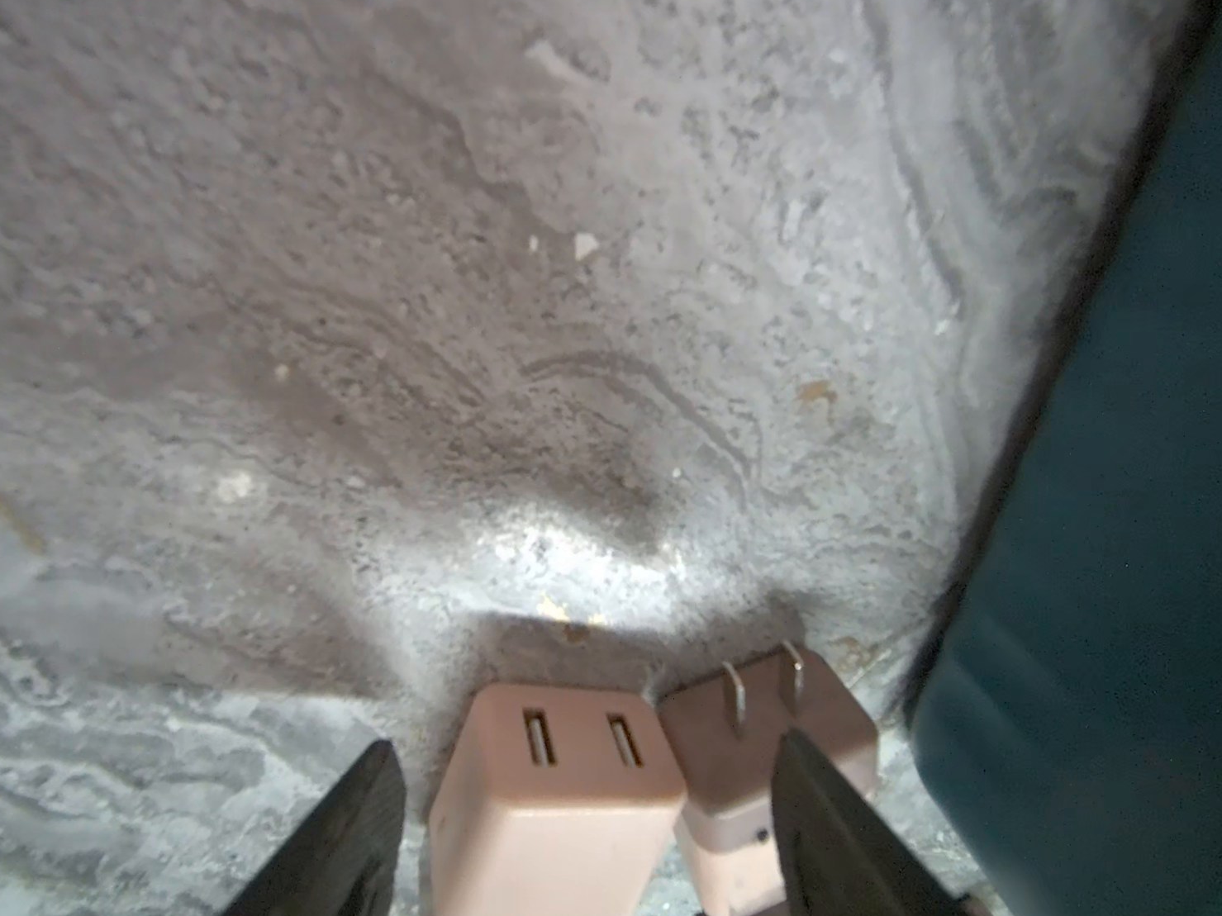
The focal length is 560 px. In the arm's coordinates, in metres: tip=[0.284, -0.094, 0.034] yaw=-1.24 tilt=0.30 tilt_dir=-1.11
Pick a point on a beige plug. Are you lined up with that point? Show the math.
Beige plug: at (560, 800)
Going straight down, the gripper lands at: (583, 734)
Gap right in the picture ≈ -0.007 m
Gap up in the picture ≈ -0.004 m
Picture right, in the arm's axes = (cos(yaw), sin(yaw)) = (cos(-1.24), sin(-1.24)) = (0.325, -0.946)
Picture up, in the arm's axes = (-sin(yaw), cos(yaw)) = (0.946, 0.325)
Move = gap right × picture right + gap up × picture up = -0.007 × (0.325, -0.946) + (-0.004) × (0.946, 0.325) = (-0.006, 0.005) m
Target = tip + move = (0.284, -0.094) + (-0.006, 0.005) = (0.278, -0.089) m
Length of the move = √((-0.006)² + 0.005²) = 0.008 m
Lined up (within 0.02 m)? 0.008 < 0.02, so yes
